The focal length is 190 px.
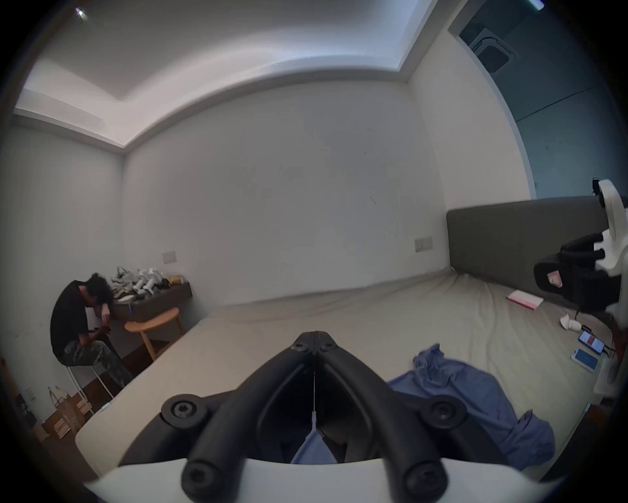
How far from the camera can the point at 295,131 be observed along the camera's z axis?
1280 mm

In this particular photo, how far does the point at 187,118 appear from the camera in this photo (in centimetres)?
124.7

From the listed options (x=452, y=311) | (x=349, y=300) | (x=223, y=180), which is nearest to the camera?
(x=452, y=311)

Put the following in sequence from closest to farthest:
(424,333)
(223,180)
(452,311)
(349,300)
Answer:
1. (424,333)
2. (452,311)
3. (349,300)
4. (223,180)

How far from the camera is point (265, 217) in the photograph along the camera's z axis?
1341 mm

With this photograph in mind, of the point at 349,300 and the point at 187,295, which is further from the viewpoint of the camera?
the point at 187,295

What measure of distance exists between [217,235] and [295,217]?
0.639 meters

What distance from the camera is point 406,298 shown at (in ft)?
3.353

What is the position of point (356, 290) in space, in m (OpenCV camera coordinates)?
(0.315, 0.286, 1.328)

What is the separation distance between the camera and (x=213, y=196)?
4.341 ft

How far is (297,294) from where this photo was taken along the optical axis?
1.395 m

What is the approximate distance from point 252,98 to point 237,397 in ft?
6.335

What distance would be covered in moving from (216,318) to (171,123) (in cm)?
191.5

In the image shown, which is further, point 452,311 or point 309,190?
point 309,190

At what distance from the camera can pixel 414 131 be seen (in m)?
1.264

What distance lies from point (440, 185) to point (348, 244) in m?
0.983

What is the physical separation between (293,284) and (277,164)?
0.920 metres

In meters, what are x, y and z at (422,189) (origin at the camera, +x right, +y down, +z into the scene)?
(0.893, -0.509, 1.313)

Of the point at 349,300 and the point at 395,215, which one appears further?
the point at 395,215

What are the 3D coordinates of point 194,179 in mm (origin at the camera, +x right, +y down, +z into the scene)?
(-1015, -619, 1307)

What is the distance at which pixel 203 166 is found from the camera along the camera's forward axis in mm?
1299

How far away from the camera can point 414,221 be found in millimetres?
1339

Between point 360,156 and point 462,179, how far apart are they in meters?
0.829
